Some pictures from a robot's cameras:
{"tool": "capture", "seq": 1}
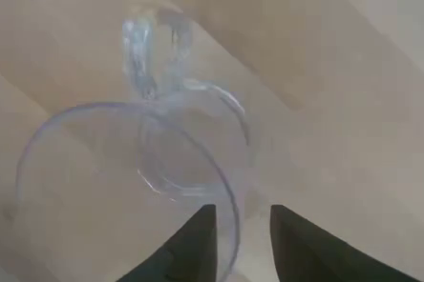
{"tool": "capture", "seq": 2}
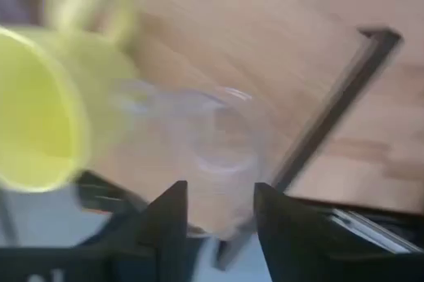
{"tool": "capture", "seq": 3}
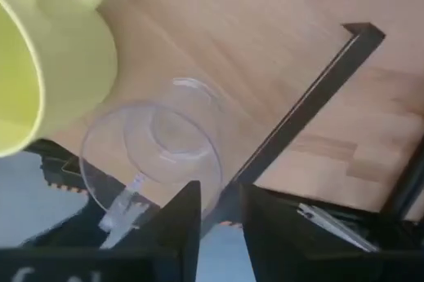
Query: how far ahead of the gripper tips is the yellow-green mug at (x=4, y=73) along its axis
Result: About 79mm, forward only.
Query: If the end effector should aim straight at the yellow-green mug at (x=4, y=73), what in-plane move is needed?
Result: 134mm to the left and 40mm up.
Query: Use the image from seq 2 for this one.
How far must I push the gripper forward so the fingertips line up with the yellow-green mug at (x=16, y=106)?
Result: 71mm more.
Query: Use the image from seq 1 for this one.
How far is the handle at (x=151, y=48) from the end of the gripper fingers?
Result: About 104mm from the handle at (x=151, y=48).
